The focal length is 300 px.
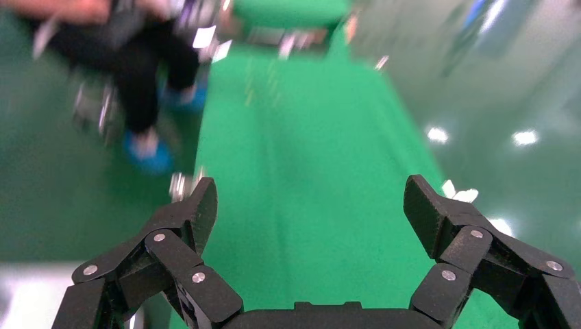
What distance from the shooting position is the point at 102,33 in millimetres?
888

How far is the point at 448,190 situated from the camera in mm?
649

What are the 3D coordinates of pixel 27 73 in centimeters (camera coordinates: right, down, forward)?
(-138.6, -49.2, 154.6)

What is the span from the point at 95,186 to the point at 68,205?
10.8cm

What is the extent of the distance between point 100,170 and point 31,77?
2.690 feet

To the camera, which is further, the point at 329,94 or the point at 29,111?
the point at 29,111

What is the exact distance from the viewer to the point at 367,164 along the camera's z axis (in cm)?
67.7

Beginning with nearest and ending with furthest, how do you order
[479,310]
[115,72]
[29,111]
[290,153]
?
[479,310] < [290,153] < [115,72] < [29,111]

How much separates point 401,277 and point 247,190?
0.32 m

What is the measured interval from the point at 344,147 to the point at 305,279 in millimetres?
334

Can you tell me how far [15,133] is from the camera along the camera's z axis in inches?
50.05

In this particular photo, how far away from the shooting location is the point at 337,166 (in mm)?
666

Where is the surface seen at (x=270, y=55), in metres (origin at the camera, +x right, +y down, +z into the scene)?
(-0.071, -0.360, 0.958)

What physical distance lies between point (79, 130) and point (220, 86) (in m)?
0.90

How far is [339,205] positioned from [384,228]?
9.4cm

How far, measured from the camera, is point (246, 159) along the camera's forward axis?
65.1 cm

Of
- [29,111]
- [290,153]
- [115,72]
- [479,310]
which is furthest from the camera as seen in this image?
[29,111]

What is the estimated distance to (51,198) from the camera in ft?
3.56

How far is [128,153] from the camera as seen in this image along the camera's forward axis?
1233 mm

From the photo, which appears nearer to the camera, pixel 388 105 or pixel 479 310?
pixel 479 310

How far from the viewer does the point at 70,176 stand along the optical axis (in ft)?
3.78

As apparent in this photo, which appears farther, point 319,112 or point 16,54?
point 16,54

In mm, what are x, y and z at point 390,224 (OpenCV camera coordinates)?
(189, 110, 578)
